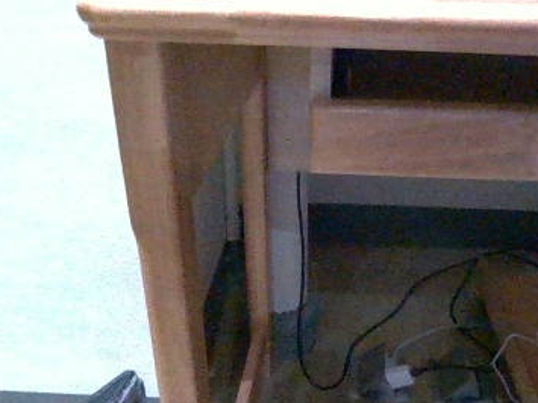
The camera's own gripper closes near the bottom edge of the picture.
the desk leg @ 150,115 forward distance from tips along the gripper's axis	32cm
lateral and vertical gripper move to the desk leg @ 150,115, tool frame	left: 13cm, down: 4cm
